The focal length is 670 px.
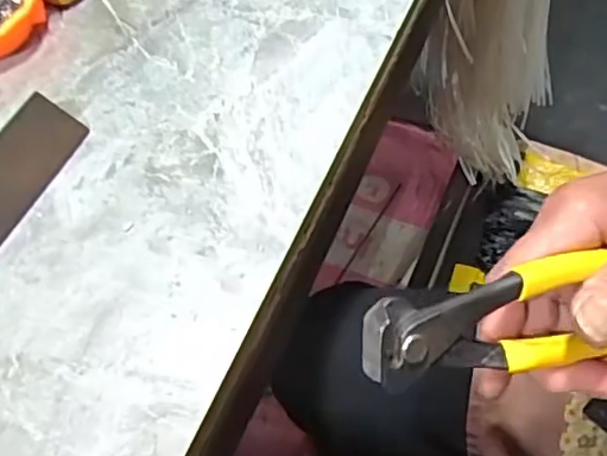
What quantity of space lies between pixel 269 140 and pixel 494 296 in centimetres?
20.9

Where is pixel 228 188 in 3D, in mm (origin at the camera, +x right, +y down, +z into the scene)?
(-41, -23, 397)

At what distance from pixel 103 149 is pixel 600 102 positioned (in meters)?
1.286

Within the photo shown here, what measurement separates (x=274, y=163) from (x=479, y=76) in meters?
0.693

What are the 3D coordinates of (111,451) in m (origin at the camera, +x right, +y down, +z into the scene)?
(-0.086, 0.102, 0.321)

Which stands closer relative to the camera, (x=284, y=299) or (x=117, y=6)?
(x=284, y=299)

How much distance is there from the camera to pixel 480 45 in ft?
3.173

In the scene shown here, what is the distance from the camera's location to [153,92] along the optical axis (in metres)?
0.452

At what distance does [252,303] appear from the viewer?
355mm

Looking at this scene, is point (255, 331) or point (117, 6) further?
point (117, 6)

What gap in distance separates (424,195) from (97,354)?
1.050 m

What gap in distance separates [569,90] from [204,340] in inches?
51.98

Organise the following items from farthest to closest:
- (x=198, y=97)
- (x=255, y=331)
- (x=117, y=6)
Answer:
(x=117, y=6), (x=198, y=97), (x=255, y=331)

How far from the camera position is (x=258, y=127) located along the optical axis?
41.7 centimetres

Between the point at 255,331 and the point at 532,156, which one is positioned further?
the point at 532,156

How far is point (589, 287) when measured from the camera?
250 mm

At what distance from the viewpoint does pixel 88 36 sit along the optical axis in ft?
1.615

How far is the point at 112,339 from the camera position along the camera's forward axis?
1.164 ft

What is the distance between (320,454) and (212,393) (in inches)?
7.49

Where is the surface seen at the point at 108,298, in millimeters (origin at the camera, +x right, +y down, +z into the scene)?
(-100, 37, 368)

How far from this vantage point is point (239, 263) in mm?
368

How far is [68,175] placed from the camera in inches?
16.62

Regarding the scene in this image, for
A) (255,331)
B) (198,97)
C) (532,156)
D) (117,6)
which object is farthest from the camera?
(532,156)
